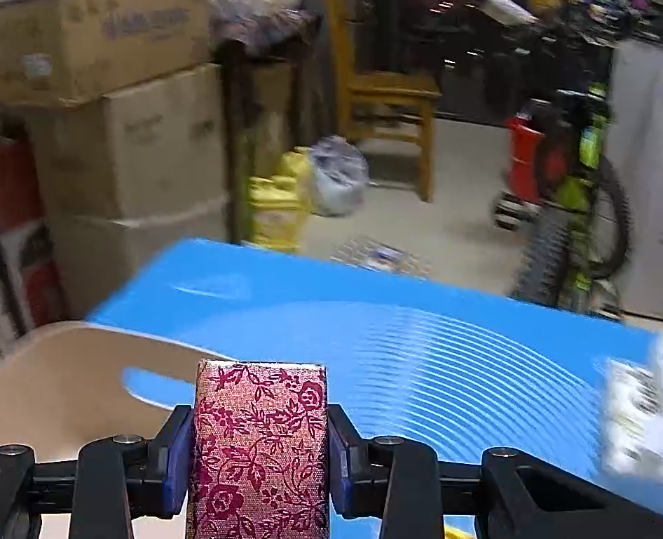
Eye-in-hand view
What's the depth to pixel (181, 8)? Tell me briefly.
=> Somewhere near 1018mm.
How far off is pixel (451, 194) from whoever took this picture? Tell me briefly.
=> It's 2184mm away.
Going by depth from the camera, is pixel (474, 260) the nearer one relative to pixel (360, 497)?
=> No
Is it pixel (87, 192) or pixel (301, 483) that's closer to the camera? Tell me briefly.
=> It looks like pixel (301, 483) is nearer.
